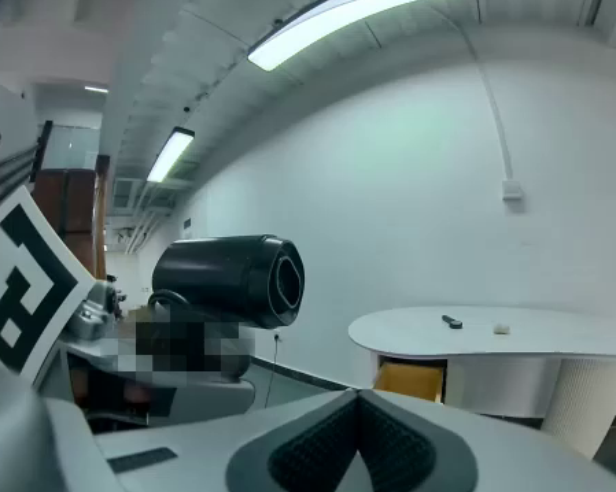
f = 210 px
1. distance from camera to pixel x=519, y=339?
37.8 centimeters
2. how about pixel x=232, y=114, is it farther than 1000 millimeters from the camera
Yes
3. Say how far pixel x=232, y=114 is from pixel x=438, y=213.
228.1 centimeters
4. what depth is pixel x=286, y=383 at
163.0 centimeters
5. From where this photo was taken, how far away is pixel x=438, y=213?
96.6 centimeters
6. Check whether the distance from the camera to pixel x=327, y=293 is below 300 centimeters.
Yes
